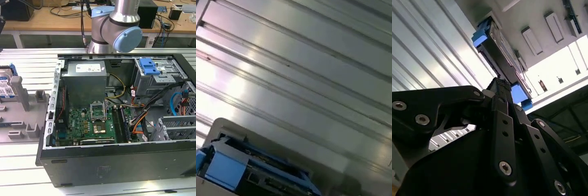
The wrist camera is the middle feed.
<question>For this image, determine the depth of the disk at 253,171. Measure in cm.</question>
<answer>Around 20.4 centimetres</answer>
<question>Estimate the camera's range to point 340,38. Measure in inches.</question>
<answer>Around 15.1 inches</answer>
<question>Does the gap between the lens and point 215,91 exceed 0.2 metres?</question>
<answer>Yes</answer>
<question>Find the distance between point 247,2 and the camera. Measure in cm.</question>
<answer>Around 37.1 centimetres</answer>
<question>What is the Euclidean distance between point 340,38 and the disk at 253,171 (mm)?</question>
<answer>Around 247 millimetres</answer>
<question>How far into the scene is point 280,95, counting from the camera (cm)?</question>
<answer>Around 36.8 centimetres</answer>
